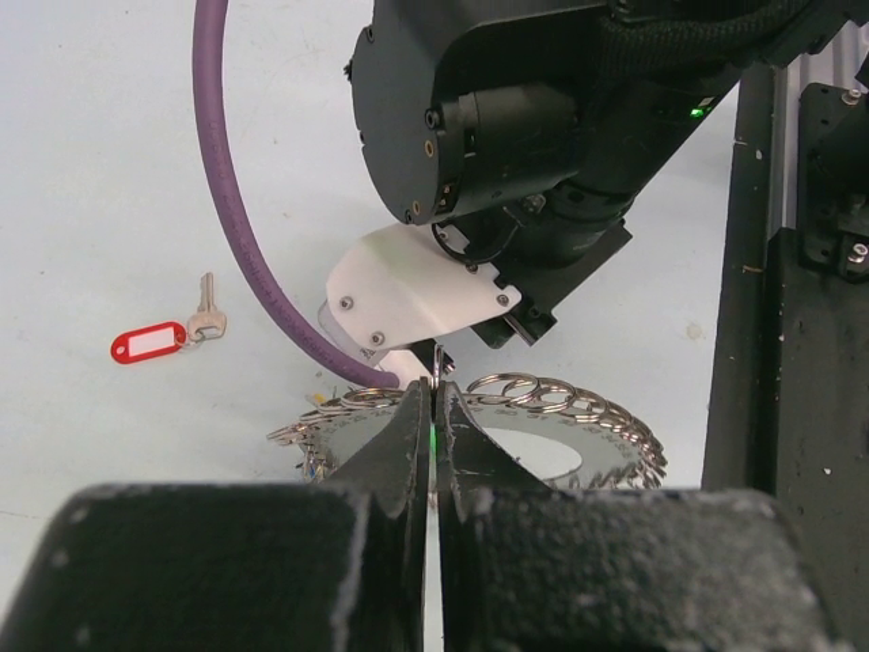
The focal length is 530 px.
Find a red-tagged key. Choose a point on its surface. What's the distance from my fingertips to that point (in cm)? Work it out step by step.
Where the fingertips would meet: at (432, 393), depth ≈ 14.9 cm
Red-tagged key: at (158, 340), depth ≈ 34.8 cm
Forward = object depth - fingertip depth = 34.8 - 14.9 = 19.9 cm
Right of the fingertips ≈ -18.4 cm
Down from the fingertips ≈ -1.1 cm
Total distance = √(forward² + right² + down²) = √(19.9² + (-18.4)² + (-1.1)²) = 27.1 cm
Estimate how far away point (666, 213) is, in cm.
41.2
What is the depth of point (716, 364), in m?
0.364
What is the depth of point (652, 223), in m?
0.407
